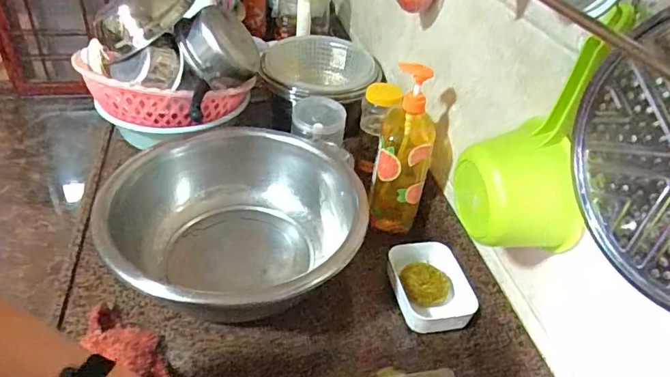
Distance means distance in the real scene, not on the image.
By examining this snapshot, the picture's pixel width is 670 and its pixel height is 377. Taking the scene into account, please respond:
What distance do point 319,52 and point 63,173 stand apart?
5.375ft

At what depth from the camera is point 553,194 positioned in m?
0.52

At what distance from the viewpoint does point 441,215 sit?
2.693 feet

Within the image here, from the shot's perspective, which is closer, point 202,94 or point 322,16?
point 202,94

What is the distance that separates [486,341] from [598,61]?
1.302ft

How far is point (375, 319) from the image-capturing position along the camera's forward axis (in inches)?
28.40

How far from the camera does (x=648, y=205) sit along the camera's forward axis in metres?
0.43

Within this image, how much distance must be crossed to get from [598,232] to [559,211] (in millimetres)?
48

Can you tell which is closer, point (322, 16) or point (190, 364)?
point (190, 364)

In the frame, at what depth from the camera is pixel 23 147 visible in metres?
2.29

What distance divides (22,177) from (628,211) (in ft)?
8.08

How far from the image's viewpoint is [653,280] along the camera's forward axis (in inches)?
16.69

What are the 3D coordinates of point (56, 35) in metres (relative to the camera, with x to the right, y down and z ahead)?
(-1.409, -0.773, 2.444)

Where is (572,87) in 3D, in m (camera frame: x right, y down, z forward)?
(0.242, -0.104, 0.493)

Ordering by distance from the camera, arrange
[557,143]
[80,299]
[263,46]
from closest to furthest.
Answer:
1. [557,143]
2. [80,299]
3. [263,46]

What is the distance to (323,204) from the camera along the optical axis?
84.5cm

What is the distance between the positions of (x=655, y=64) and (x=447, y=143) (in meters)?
0.46

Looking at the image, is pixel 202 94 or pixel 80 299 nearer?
pixel 80 299

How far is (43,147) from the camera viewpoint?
7.654 feet

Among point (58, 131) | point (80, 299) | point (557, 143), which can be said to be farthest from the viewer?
point (58, 131)

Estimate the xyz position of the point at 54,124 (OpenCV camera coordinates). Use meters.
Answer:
(-1.406, -0.320, 2.414)

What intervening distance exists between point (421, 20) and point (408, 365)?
24.01 inches

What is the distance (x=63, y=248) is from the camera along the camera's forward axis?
186.3 centimetres
